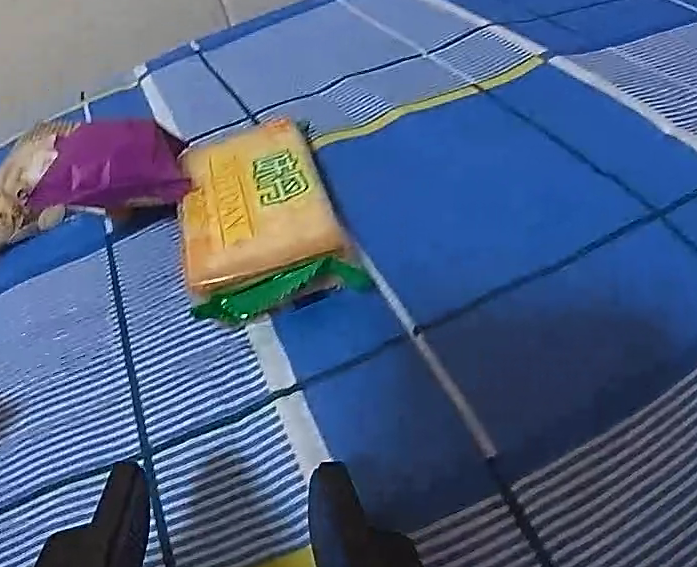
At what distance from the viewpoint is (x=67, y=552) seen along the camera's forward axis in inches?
3.15

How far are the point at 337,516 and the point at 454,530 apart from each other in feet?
0.140

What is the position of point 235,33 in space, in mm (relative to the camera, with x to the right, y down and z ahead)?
(-67, -161, 368)

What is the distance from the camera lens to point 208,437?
0.510 feet

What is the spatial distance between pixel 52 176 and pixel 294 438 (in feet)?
0.423

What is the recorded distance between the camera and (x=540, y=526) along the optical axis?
12.3cm

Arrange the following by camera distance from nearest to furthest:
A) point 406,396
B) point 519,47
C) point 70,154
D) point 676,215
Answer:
point 406,396 < point 676,215 < point 70,154 < point 519,47

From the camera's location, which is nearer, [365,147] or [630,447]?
[630,447]

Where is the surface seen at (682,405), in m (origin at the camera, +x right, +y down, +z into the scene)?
(0.084, 0.028, 0.135)

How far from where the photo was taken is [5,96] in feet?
1.234

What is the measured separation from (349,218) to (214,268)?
0.055 m

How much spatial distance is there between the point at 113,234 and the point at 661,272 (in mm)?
201

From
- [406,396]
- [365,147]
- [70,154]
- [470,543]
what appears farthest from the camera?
[365,147]

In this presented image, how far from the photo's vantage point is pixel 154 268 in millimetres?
213

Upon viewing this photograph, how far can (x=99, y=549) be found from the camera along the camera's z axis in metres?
0.082

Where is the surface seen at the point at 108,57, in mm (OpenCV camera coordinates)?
(-167, -166, 398)

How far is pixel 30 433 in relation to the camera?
0.166m

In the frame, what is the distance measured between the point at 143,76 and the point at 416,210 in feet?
0.753

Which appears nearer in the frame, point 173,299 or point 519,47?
point 173,299

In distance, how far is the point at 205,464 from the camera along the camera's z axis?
15.0cm

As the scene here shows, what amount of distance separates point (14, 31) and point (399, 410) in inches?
14.78

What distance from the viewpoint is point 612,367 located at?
0.148 meters

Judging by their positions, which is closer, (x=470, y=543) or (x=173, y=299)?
(x=470, y=543)
